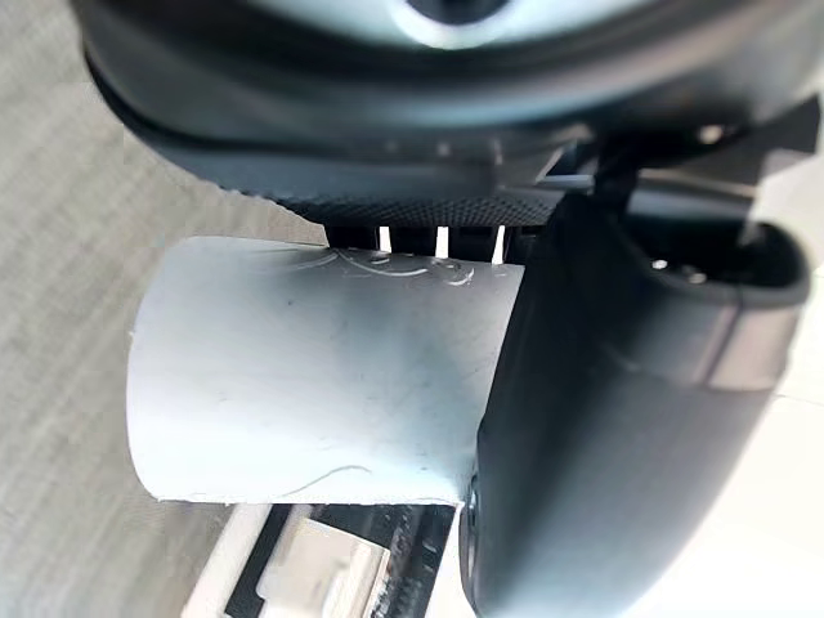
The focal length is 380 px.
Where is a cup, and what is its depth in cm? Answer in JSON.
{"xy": [309, 375], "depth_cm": 8.3}
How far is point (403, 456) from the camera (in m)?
0.08
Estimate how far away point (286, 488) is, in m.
0.09
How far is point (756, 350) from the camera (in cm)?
4.0
